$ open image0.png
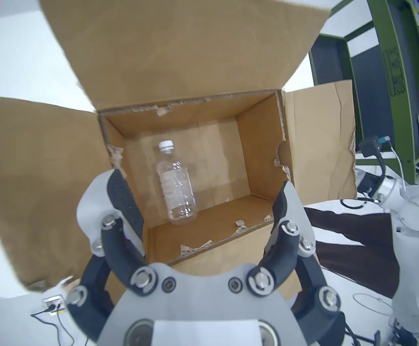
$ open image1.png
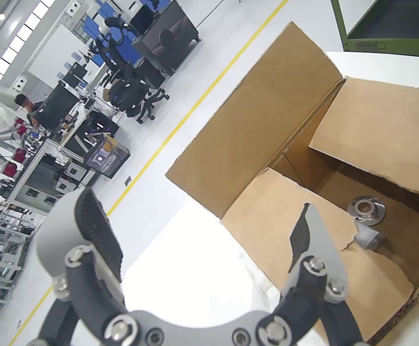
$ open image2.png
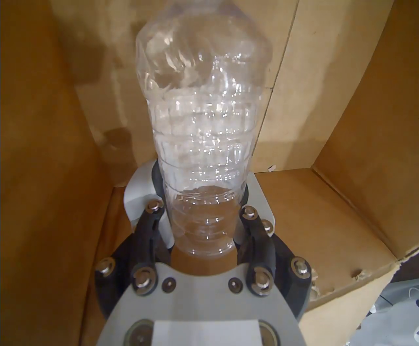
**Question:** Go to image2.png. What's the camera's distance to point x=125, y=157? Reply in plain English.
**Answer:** Point x=125, y=157 lies at roughly 17.1 cm from the camera.

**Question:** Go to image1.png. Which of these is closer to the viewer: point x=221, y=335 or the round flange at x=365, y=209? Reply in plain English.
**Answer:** Weighing point x=221, y=335 against the round flange at x=365, y=209 for camera distance, the nearer is point x=221, y=335.

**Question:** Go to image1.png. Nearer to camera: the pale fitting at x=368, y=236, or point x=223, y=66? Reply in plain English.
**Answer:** Of the pale fitting at x=368, y=236 and point x=223, y=66, the lower depth value goes to the pale fitting at x=368, y=236.

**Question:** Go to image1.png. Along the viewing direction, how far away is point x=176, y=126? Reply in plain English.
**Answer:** By my estimate, point x=176, y=126 is 241.3 cm from the camera.

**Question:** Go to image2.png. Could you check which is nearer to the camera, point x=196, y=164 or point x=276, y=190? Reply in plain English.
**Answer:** Between point x=196, y=164 and point x=276, y=190, the one that comes first in depth is point x=196, y=164.

